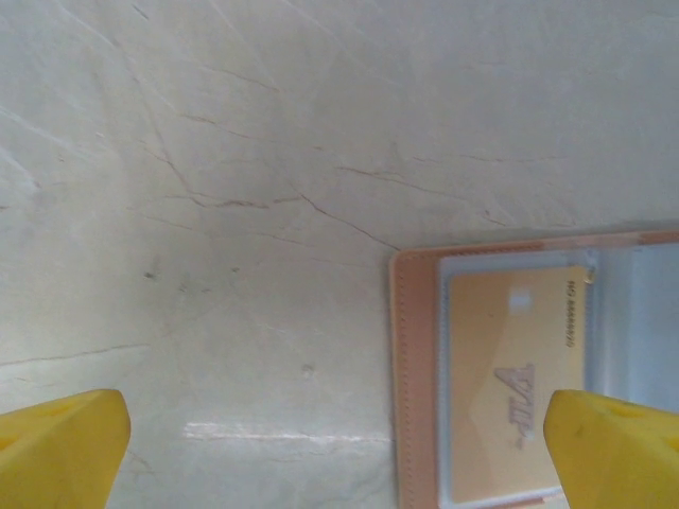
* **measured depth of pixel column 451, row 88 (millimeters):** 148
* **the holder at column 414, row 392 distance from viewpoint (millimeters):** 155
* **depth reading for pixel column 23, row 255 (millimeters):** 128
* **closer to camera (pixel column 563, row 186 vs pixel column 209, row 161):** pixel column 209, row 161
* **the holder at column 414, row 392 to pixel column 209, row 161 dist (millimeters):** 110
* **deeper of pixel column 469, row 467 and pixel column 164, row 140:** pixel column 469, row 467
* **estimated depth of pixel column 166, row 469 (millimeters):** 141
